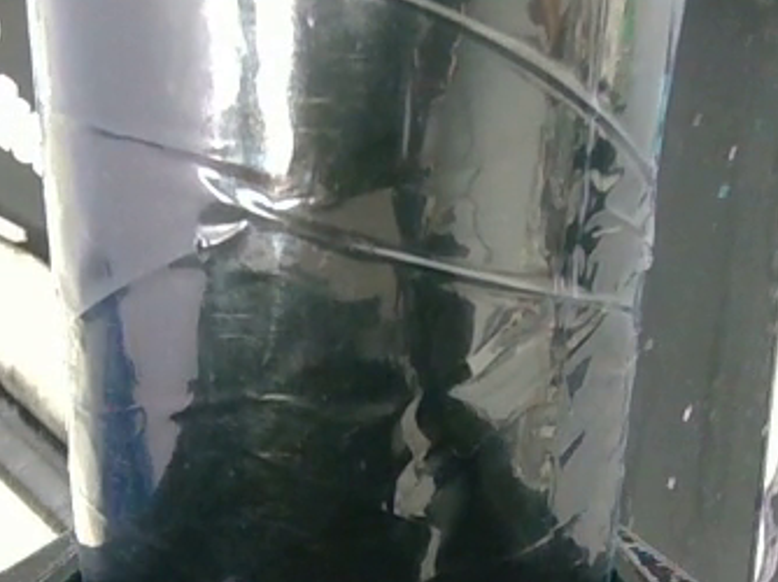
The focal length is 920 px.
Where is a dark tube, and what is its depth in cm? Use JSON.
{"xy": [350, 87], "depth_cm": 7.1}
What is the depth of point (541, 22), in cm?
7.3
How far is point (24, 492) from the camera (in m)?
0.300
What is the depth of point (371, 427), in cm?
8.1
